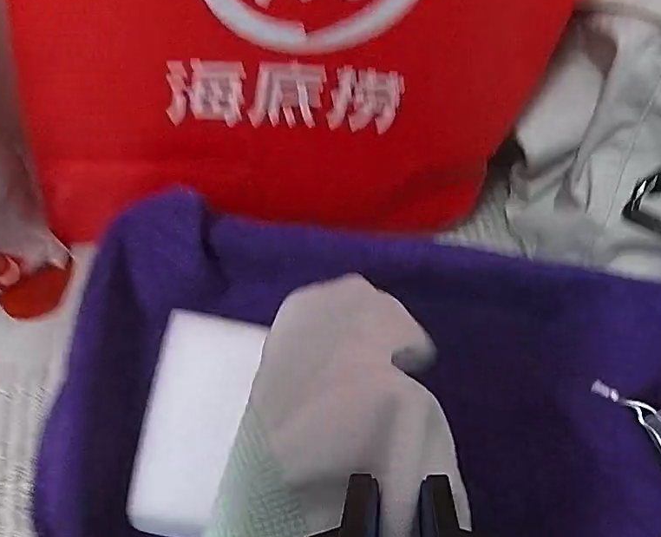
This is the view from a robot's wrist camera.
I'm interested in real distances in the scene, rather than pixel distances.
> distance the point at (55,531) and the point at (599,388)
10.4 inches
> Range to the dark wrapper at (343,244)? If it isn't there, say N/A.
N/A
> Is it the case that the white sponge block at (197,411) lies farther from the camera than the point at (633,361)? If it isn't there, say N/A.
no
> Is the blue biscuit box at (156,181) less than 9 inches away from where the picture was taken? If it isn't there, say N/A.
N/A
